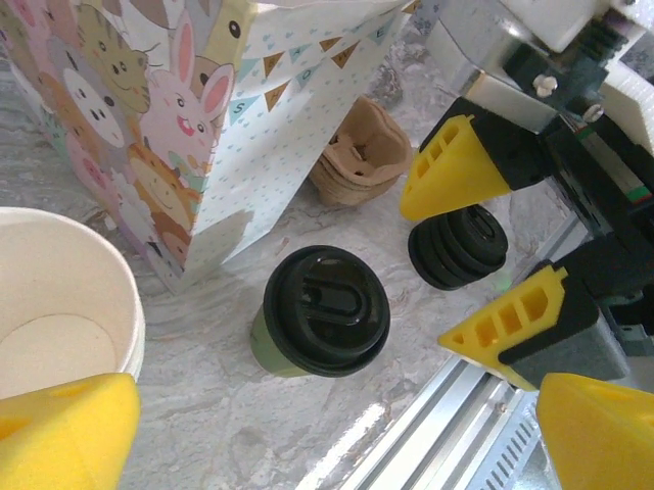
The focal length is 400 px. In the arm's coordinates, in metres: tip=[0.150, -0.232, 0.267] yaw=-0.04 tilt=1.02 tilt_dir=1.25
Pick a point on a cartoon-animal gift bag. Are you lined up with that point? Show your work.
Cartoon-animal gift bag: pixel (191, 111)
Going straight down, the gripper lands at: (196, 445)
Offset right in the image: about -0.049 m
Offset up in the image: about 0.115 m
Image right, in the arm's axes = (cos(yaw), sin(yaw)) = (cos(-0.04), sin(-0.04)) = (0.999, -0.040)
Image up, in the arm's axes = (-sin(yaw), cos(yaw)) = (0.040, 0.999)
Move = offset right * image right + offset up * image up = -0.049 * (0.999, -0.040) + 0.115 * (0.040, 0.999) = (-0.044, 0.117) m
New position = tip + move = (0.150, -0.232) + (-0.044, 0.117) = (0.106, -0.115) m
Distance to move = sqrt((-0.044)^2 + 0.117^2) = 0.125 m
Lined up (within 0.02 m)? 0.125 >= 0.02, so no
